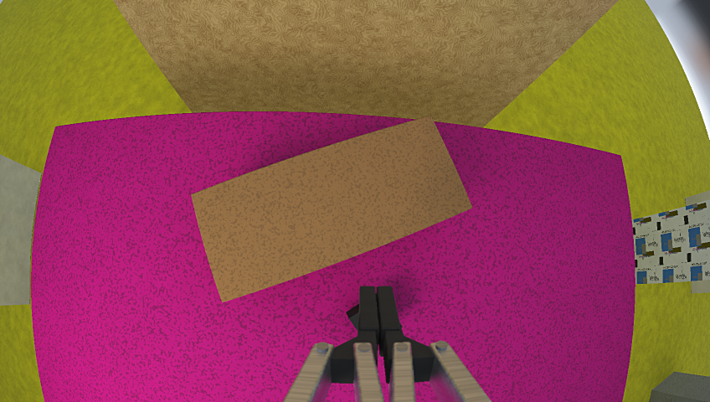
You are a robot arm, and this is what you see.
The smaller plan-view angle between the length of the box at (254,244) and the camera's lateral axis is 21 degrees.
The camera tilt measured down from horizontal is 76 degrees.
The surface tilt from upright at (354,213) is 90 degrees.
